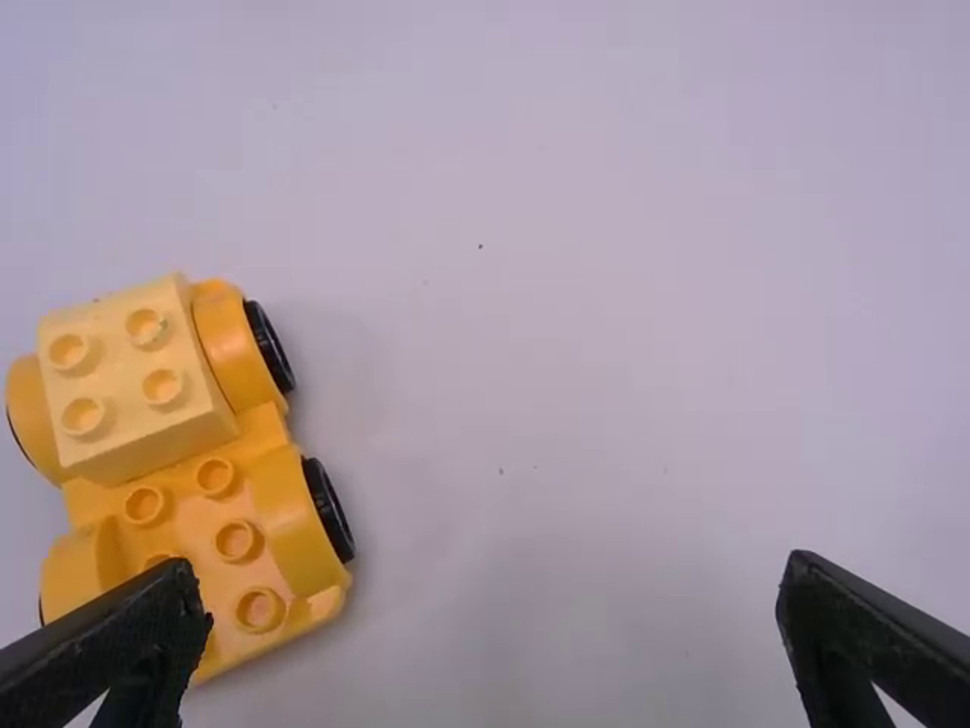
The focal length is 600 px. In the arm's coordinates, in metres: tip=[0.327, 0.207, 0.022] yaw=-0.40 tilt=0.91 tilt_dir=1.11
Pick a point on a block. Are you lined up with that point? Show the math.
Block: pixel (137, 402)
Spot straight below the gripper: (474, 615)
Gap right in the picture ≈ -0.074 m
Gap up in the picture ≈ 0.039 m
Picture right, in the arm's axes = (cos(yaw), sin(yaw)) = (cos(-0.40), sin(-0.40)) = (0.921, -0.389)
Picture up, in the arm's axes = (-sin(yaw), cos(yaw)) = (0.389, 0.921)
Move = gap right × picture right + gap up × picture up = -0.074 × (0.921, -0.389) + 0.039 × (0.389, 0.921) = (-0.053, 0.065) m
Target = tip + move = (0.327, 0.207) + (-0.053, 0.065) = (0.274, 0.272) m
Length of the move = √((-0.053)² + 0.065²) = 0.084 m
Lined up (within 0.02 m)? 0.084 ≥ 0.02, so no
